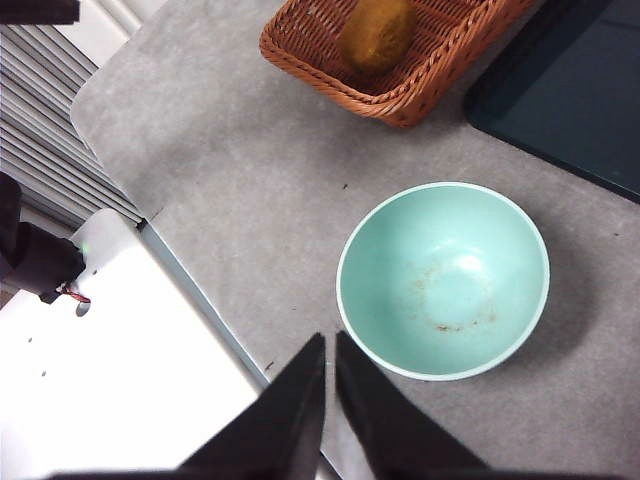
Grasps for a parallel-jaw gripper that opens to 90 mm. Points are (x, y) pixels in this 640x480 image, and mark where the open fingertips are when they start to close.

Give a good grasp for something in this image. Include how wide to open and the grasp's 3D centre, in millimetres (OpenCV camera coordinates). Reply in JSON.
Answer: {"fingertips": [[491, 285], [558, 222]], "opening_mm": 54, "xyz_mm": [116, 9, 267]}

